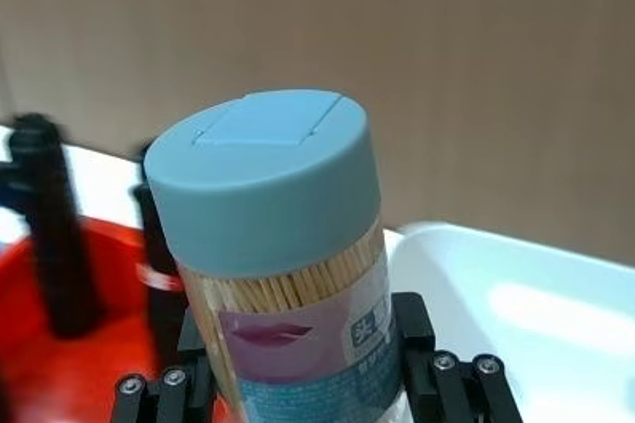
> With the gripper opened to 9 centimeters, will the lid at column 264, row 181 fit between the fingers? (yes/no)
Yes
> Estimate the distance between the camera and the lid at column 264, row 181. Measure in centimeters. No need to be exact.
11
